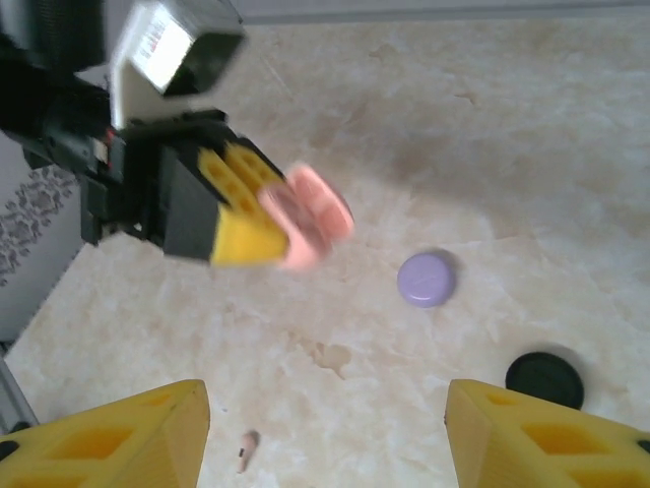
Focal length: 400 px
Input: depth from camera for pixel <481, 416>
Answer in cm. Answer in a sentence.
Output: The depth of pixel <481, 416> is 7.3 centimeters.
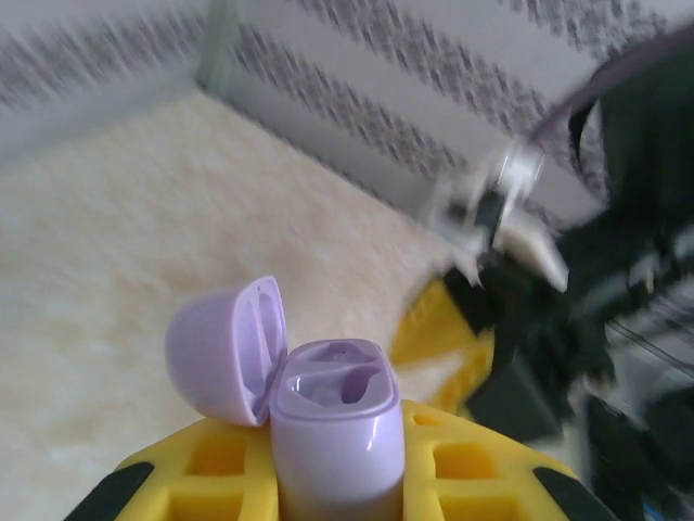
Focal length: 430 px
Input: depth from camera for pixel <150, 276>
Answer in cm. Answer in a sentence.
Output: The depth of pixel <150, 276> is 42.4 centimeters.
